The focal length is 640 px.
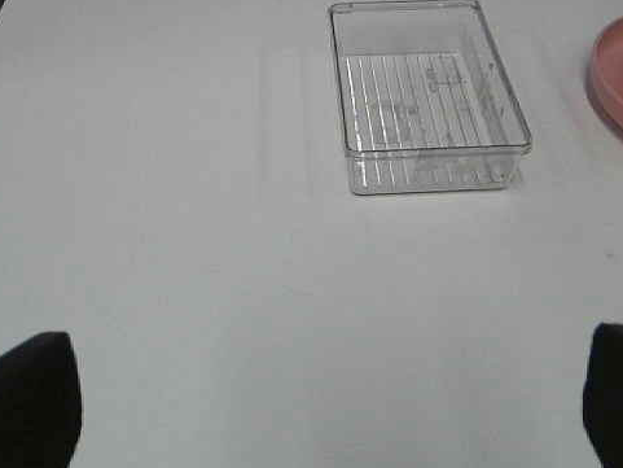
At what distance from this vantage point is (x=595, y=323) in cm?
40.7

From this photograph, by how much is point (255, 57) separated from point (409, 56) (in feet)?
0.466

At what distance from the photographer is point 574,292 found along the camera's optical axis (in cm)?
42.2

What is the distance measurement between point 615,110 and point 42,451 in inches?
19.92

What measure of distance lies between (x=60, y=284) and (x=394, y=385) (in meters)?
0.226

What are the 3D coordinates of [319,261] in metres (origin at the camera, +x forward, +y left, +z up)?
(0.439, -0.005, -0.019)

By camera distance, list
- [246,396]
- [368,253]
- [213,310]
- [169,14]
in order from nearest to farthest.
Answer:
[246,396] < [213,310] < [368,253] < [169,14]

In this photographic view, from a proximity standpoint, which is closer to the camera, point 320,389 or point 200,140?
point 320,389

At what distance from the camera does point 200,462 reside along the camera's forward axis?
35.7 cm

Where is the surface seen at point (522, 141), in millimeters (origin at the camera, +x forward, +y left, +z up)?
(451, -151, 66)

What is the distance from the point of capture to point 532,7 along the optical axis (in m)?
0.631

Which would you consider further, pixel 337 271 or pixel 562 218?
pixel 562 218

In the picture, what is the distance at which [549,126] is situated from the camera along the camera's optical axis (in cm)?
52.4

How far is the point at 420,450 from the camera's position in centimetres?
35.8

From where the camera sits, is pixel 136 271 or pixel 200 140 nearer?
pixel 136 271

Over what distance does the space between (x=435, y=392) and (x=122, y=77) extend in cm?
38.1

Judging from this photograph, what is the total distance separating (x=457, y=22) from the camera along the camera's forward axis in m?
0.563

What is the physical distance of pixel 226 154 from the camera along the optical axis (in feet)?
1.652

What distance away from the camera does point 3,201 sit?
47.5 centimetres

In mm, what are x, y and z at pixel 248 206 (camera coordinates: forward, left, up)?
(470, 47, 20)

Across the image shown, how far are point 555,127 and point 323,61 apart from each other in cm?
21.1

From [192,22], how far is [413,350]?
1.299 feet

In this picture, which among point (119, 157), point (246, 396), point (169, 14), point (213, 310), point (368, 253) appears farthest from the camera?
point (169, 14)
